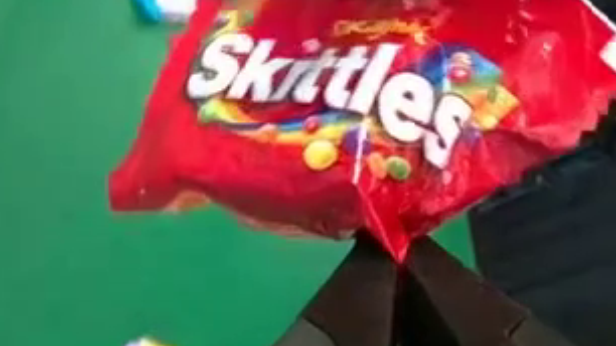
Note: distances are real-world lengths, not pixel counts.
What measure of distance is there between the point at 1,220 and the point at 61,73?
0.249 feet

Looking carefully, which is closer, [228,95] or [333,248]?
[228,95]

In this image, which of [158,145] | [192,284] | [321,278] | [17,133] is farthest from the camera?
[321,278]

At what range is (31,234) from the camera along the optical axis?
0.805 ft

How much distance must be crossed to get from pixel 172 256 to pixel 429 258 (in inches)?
8.48

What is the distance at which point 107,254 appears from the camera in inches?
10.56

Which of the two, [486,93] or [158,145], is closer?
[486,93]

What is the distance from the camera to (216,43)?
0.13m

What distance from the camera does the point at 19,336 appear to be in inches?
8.94

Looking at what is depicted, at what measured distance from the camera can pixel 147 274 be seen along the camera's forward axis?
279mm

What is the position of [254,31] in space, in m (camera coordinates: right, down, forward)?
(-0.010, -0.027, 0.125)

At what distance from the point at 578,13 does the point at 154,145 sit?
0.08 metres

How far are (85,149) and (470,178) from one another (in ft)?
0.70

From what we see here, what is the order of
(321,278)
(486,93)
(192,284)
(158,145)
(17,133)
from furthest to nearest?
(321,278), (192,284), (17,133), (158,145), (486,93)

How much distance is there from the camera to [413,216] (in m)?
0.10

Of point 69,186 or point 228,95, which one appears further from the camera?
point 69,186

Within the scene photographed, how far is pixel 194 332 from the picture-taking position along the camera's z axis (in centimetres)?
28.7

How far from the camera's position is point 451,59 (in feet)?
0.35

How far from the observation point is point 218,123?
0.12 m

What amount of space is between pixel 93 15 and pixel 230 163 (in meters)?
0.23

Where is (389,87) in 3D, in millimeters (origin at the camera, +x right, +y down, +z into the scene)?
(13, -14, 106)

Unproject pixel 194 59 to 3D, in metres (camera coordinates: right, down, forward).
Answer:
(-0.022, -0.022, 0.128)

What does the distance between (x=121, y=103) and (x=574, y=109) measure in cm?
24.1
